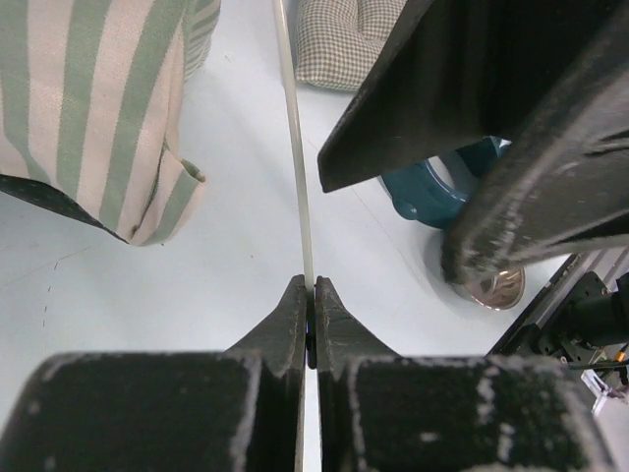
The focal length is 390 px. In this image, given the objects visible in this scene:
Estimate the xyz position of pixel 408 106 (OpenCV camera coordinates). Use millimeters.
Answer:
(32, -47, 135)

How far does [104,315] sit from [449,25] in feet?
1.018

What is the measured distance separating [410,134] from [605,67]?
0.070 metres

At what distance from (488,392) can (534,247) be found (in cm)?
7.4

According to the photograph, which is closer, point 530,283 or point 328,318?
point 328,318

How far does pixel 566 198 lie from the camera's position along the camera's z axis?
3.56 inches

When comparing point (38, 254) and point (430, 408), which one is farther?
point (38, 254)

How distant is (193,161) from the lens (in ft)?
1.287

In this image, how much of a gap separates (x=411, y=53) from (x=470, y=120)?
0.042 meters

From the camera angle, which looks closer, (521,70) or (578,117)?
(578,117)

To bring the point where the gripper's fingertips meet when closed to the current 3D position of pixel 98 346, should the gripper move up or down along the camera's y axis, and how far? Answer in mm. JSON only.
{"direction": "down", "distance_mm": 66}

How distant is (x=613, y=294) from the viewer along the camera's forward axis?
46.7 cm

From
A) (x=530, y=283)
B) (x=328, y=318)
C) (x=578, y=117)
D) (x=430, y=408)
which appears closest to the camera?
(x=430, y=408)

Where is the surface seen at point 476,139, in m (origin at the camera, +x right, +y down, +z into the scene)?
(0.066, -0.042, 0.159)

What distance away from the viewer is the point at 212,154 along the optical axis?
0.404 m

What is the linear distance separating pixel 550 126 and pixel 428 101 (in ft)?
0.216

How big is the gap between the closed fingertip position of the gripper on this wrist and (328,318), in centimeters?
5.1

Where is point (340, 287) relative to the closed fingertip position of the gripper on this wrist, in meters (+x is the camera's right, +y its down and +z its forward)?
(0.026, 0.034, 0.256)

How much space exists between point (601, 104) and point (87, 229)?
0.356 metres

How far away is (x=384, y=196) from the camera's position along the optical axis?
1.582ft

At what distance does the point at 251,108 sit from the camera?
44.9 cm

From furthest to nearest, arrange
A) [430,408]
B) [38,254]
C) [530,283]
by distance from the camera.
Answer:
[530,283] > [38,254] > [430,408]

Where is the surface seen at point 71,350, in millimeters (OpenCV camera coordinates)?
(-187, 85, 289)

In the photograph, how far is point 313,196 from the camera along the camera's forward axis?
43.7cm

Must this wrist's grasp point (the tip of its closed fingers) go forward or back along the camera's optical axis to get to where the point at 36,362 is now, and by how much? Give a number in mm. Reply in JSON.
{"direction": "forward", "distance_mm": 128}

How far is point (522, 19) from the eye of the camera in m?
0.133

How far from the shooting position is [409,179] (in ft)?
1.531
